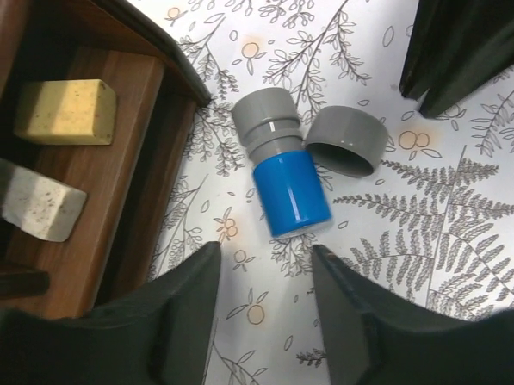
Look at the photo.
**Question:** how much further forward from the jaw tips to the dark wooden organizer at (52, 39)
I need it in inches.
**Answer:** 2.2 in

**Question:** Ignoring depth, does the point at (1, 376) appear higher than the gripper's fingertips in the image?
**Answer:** no

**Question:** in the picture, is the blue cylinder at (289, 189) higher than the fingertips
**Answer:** yes

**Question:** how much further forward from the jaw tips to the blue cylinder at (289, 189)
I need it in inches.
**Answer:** 0.5 in

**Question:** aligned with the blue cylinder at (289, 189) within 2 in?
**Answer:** yes

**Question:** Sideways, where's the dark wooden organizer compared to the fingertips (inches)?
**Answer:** 3.3 in left

